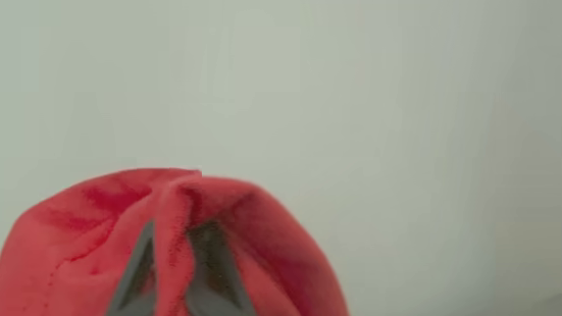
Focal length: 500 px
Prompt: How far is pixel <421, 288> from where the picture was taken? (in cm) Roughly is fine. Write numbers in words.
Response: Sixty-six centimetres

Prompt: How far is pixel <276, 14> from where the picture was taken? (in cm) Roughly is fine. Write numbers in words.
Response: Forty-eight centimetres

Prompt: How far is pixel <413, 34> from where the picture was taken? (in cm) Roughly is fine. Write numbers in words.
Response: Fifty-seven centimetres

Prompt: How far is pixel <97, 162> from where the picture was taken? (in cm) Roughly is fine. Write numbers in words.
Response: Forty-two centimetres

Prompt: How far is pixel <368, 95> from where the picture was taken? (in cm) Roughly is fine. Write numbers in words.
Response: Fifty-six centimetres

